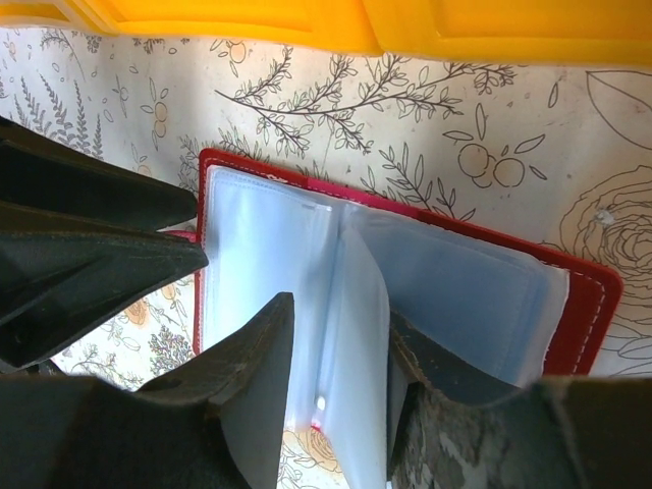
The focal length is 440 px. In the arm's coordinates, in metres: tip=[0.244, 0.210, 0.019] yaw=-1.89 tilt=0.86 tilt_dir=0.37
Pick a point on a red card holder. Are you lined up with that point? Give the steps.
Red card holder: at (596, 282)
Where the gripper would land if lowered vertically: (341, 298)
Gap right in the image ≈ 0.075 m
Gap up in the image ≈ 0.018 m
Image right, in the arm's axes = (cos(yaw), sin(yaw)) = (cos(-1.89), sin(-1.89)) = (-0.314, -0.949)
Image up, in the arm's axes = (-sin(yaw), cos(yaw)) = (0.949, -0.314)
Move = gap right × image right + gap up × image up = 0.075 × (-0.314, -0.949) + 0.018 × (0.949, -0.314) = (-0.006, -0.077) m
Goal = tip + move = (0.244, 0.210) + (-0.006, -0.077) = (0.238, 0.133) m
Length of the move = √((-0.006)² + (-0.077)²) = 0.077 m
Lined up (within 0.02 m)? 0.077 ≥ 0.02, so no
